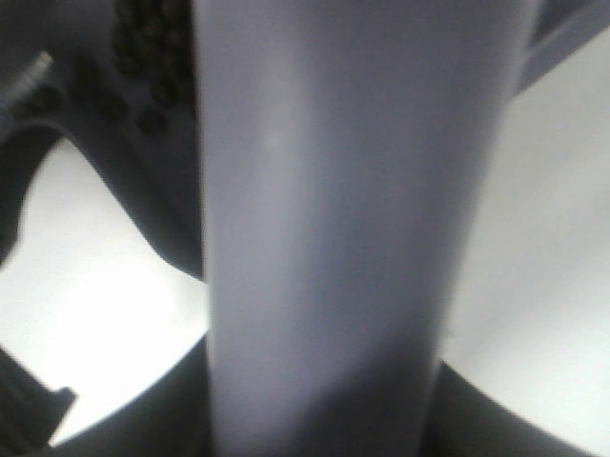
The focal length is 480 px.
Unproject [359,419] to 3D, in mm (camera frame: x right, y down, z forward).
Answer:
(9, 34, 79)

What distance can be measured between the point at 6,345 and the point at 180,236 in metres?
0.113

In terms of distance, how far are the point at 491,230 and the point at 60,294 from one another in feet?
0.571

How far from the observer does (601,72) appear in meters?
0.126

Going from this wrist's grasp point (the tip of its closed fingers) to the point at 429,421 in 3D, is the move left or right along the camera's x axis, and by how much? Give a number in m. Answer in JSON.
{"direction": "right", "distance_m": 0.018}

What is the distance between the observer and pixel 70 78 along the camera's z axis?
0.166 metres

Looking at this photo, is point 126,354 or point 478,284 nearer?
point 478,284

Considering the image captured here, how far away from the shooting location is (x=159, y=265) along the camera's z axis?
0.613 ft

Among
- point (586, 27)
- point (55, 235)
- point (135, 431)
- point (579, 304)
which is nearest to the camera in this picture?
point (135, 431)

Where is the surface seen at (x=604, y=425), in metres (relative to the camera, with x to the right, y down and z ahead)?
(0.104, 0.074, 0.166)

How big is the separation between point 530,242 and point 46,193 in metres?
0.176

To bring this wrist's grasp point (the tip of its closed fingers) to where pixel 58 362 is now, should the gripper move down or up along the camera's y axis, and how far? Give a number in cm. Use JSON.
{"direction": "down", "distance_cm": 3.6}

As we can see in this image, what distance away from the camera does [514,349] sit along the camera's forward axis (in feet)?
0.537

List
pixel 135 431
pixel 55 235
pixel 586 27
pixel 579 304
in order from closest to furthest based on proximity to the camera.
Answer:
pixel 135 431 < pixel 586 27 < pixel 579 304 < pixel 55 235

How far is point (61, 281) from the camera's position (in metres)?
0.202

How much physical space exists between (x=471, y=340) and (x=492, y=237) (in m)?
0.040

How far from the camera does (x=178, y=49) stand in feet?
0.499

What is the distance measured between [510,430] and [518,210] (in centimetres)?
9.3

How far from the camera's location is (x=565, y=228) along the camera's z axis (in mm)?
145

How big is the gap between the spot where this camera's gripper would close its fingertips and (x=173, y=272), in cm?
8.4

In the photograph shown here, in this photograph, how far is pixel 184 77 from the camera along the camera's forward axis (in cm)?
15.6

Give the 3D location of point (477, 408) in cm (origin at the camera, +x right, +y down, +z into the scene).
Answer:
(2.6, 3.0, 7.2)

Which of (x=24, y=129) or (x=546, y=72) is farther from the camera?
(x=24, y=129)

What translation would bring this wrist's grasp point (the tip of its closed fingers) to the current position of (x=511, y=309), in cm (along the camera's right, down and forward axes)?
(6.8, 0.1, 3.8)

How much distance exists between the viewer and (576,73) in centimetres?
12.7
